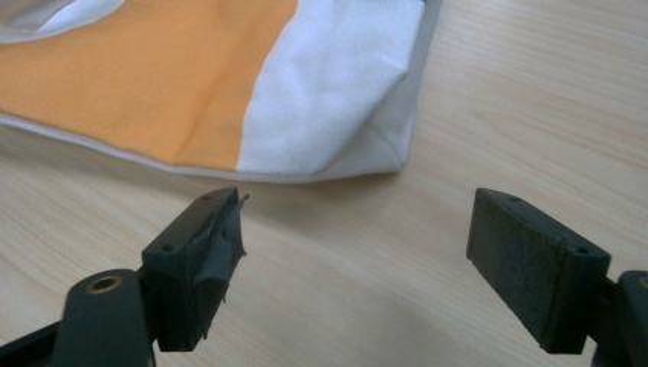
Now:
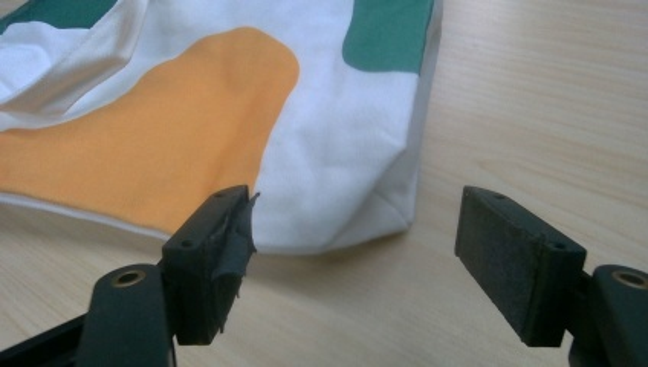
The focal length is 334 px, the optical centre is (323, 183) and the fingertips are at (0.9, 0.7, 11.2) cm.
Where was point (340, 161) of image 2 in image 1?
[337, 85]
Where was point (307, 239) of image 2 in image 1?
[298, 165]
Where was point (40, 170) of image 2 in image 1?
[12, 87]
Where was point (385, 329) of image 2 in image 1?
[371, 264]
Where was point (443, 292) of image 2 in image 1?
[430, 233]
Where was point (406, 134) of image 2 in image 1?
[409, 57]
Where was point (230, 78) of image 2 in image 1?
[222, 8]
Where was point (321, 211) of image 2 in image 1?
[314, 136]
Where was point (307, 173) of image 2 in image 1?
[302, 99]
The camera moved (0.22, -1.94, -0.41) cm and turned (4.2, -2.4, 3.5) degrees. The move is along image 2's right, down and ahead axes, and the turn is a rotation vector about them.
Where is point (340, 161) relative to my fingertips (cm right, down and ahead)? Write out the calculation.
Same point in image 1: (337, 85)
Lens distortion: small
Corrected for the turn = (337, 85) rotated by (-4.2, 2.4, -3.5) degrees = (345, 110)
Parallax in y = 110 - 161 = -51 px
Pixels from centre = 110 - 183 = -73 px
Depth = (focal length * move down - pixels from centre * move ahead) / parallax = (334 * (-1.94) - (-73) * (-0.41)) / (-51) = (-647.96 - 29.93) / (-51) = -677.89 / (-51) = 13.3 cm
Right of the camera = (x - centre x) * depth / focal length = (340 - 323) * 13.3 / 334 = 0.7 cm
Down from the camera = (y - centre y) * depth / focal length = (161 - 183) * 13.3 / 334 = -0.9 cm
Offset = (right, down, depth) - fingertips = (0.7, -0.9, 13.3) - (0.9, 0.7, 11.2) = (-0.2, -1.6, 2.1) cm
Is that point where the fingertips would close? no
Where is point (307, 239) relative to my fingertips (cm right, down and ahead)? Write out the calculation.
Same point in image 1: (298, 165)
Lens distortion: small
Corrected for the turn = (298, 165) rotated by (-4.2, 2.4, -3.5) degrees = (312, 191)
Parallax in y = 191 - 239 = -48 px
Pixels from centre = 191 - 183 = 8 px
Depth = (focal length * move down - pixels from centre * move ahead) / parallax = (334 * (-1.94) - 8 * (-0.41)) / (-48) = (-647.96 - (-3.28)) / (-48) = -644.68 / (-48) = 13.4 cm
Right of the camera = (x - centre x) * depth / focal length = (307 - 323) * 13.4 / 334 = -0.6 cm
Down from the camera = (y - centre y) * depth / focal length = (239 - 183) * 13.4 / 334 = 2.2 cm
Offset = (right, down, depth) - fingertips = (-0.6, 2.2, 13.4) - (0.9, 0.7, 11.2) = (-1.5, 1.5, 2.2) cm
Is that point where the fingertips would close? no
